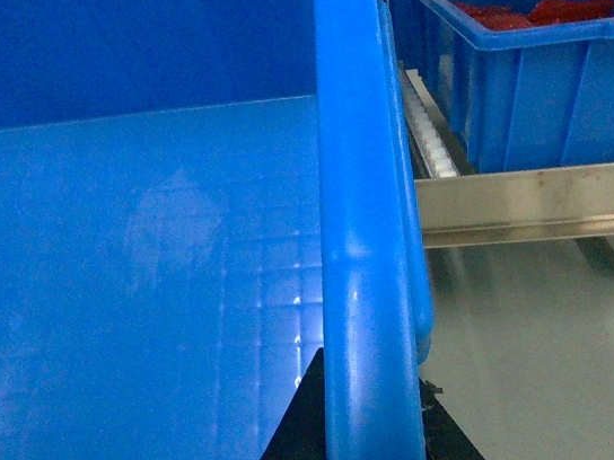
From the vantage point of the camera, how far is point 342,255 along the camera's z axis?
3.25 inches

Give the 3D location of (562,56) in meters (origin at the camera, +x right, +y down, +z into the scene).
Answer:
(0.253, -0.172, 0.451)

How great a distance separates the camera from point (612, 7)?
2.590 feet

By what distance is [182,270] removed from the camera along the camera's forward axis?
0.872 ft

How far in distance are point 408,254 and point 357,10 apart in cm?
6.6

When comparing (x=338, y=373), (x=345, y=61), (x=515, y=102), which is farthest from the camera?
(x=515, y=102)

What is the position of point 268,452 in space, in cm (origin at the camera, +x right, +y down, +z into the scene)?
(-0.6, 3.5, 6.9)

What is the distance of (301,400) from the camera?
0.079 metres

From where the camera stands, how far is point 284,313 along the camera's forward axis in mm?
250

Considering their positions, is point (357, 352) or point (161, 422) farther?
point (161, 422)

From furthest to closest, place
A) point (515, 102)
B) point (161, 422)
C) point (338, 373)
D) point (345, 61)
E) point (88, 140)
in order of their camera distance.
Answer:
1. point (515, 102)
2. point (88, 140)
3. point (161, 422)
4. point (345, 61)
5. point (338, 373)

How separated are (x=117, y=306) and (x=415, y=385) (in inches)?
8.94

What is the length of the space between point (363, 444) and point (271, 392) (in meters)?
0.176

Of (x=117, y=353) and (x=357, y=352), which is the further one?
(x=117, y=353)

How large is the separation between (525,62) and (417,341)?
463mm

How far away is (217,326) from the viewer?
0.811 ft

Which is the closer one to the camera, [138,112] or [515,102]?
[138,112]

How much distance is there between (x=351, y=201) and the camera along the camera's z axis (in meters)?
0.088

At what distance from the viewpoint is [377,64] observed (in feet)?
0.334

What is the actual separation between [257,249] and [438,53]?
495 mm

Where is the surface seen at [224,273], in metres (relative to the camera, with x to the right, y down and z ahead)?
(-0.048, 0.026, 0.263)

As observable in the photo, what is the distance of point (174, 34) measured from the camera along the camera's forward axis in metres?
0.272

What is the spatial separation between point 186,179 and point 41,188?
0.101 m
